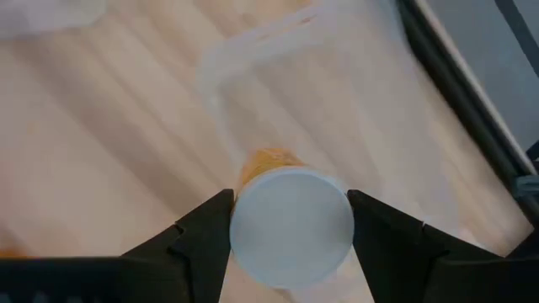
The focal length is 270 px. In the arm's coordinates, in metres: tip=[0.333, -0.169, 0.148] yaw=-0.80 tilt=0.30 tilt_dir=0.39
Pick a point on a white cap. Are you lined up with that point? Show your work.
White cap: pixel (290, 222)
Where the gripper would land: (293, 199)
Offset right in the picture ≈ -0.004 m
Offset up in the picture ≈ -0.004 m
Picture right, in the arm's axes = (cos(yaw), sin(yaw)) = (cos(-0.80), sin(-0.80)) = (0.697, -0.717)
Picture up, in the arm's axes = (-sin(yaw), cos(yaw)) = (0.717, 0.697)
Move = offset right · picture right + offset up · picture up = -0.004 · (0.697, -0.717) + (-0.004) · (0.717, 0.697) = (-0.006, 0.000) m
New position = tip + move = (0.333, -0.169) + (-0.006, 0.000) = (0.327, -0.169) m
Distance to move = √((-0.006)² + 0.000²) = 0.006 m
Lined up (within 0.02 m)? 0.006 < 0.02, so yes
